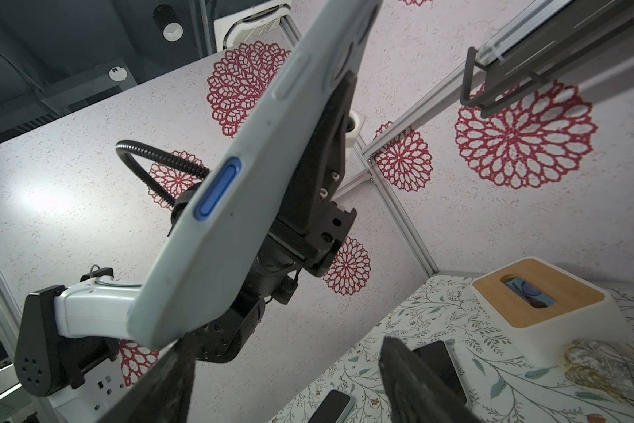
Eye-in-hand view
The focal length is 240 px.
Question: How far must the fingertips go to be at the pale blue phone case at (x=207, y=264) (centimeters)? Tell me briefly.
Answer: Around 4.8 cm, I'd say.

